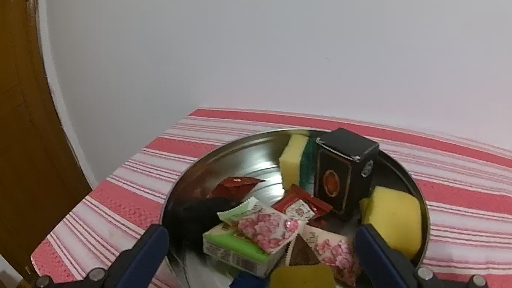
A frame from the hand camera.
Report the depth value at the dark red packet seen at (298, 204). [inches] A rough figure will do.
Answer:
Estimated at 10 in.
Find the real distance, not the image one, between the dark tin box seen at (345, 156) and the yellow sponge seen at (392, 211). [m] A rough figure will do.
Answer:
My estimate is 0.07 m.
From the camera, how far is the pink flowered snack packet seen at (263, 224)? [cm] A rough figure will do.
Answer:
It's about 21 cm away.
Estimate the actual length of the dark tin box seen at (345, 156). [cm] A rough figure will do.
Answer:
I'd guess 10 cm.
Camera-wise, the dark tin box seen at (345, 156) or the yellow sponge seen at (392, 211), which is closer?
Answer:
The yellow sponge is closer.
